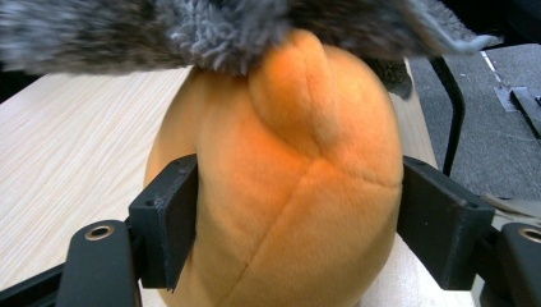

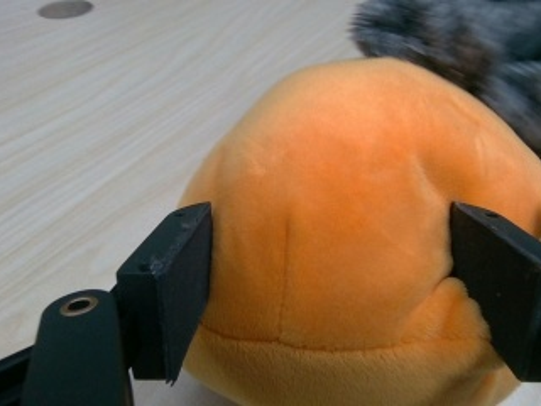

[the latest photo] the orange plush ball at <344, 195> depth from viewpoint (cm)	9
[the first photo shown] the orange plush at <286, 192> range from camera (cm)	7
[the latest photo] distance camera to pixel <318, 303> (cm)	9
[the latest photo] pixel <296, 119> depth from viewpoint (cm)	9
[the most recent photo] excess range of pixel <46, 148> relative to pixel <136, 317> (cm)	17
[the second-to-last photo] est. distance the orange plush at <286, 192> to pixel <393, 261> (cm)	12
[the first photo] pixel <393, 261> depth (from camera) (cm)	15
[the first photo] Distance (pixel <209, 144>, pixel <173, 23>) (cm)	3
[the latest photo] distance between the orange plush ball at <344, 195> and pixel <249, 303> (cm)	4
